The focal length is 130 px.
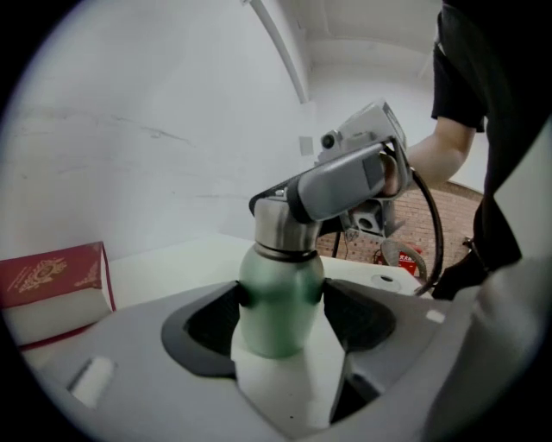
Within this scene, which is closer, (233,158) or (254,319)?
(254,319)

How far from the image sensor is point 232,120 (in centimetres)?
42.2

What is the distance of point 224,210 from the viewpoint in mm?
481

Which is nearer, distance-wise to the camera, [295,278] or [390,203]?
[295,278]

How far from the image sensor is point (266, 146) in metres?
0.692

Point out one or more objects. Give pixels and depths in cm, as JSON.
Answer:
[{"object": "bottle", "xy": [279, 280], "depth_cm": 8.8}]

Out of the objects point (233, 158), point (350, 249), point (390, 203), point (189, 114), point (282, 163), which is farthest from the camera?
point (350, 249)

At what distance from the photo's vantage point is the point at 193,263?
0.792 feet

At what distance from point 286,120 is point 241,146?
26.99 inches

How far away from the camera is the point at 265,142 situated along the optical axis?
0.677 meters

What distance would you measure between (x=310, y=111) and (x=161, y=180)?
1745mm

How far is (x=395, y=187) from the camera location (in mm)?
92

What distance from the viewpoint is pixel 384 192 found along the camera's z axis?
0.335 ft

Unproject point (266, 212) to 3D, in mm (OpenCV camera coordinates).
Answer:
(-8, -5, 92)

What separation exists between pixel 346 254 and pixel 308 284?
1.651 meters

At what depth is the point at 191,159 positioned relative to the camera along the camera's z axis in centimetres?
31.8

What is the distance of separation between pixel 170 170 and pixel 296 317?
0.397 m

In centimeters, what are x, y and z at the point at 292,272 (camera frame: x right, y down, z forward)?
(1.1, 3.7, 8.9)
